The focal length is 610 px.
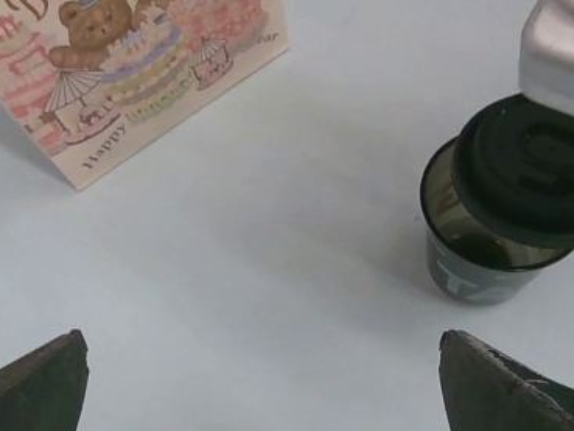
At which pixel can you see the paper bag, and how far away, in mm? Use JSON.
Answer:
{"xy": [75, 42], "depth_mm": 383}

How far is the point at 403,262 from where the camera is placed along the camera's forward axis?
1.356 ft

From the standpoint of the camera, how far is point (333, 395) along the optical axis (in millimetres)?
375

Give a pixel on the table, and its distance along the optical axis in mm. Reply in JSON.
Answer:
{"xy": [231, 210], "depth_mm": 448}

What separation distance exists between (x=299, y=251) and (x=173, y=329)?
0.102m

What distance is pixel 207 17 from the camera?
438 mm

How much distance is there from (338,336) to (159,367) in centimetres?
12.1

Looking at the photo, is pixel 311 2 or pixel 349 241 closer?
pixel 349 241

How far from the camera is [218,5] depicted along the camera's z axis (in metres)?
0.437

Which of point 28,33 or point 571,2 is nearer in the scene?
point 571,2

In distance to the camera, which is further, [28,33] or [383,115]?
[383,115]

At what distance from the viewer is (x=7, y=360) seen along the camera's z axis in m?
0.410

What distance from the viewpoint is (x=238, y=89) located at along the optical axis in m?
0.502

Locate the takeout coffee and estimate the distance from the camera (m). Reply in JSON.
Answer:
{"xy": [459, 251], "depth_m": 0.310}

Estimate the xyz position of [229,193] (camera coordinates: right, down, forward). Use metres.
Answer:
(-0.043, -0.015, 0.455)

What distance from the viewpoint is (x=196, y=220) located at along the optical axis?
1.470 ft

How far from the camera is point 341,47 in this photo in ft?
1.673

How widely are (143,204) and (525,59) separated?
14.00 inches

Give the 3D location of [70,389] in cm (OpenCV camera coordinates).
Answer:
(-4.9, 4.0, 13.3)

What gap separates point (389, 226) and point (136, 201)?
19.0cm
